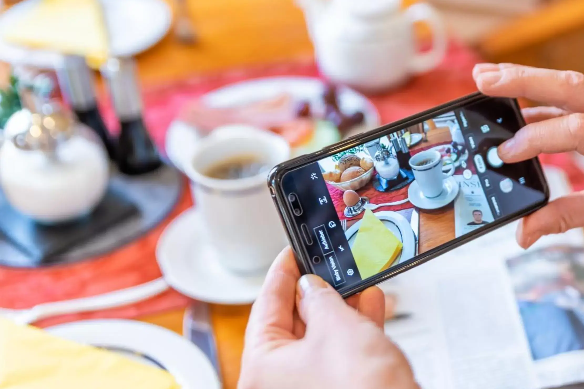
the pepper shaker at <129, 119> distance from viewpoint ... 945mm
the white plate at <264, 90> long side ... 188mm
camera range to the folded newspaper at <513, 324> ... 786mm
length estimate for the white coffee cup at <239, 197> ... 113mm
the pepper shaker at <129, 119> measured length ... 102mm
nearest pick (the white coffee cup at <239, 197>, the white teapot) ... the white coffee cup
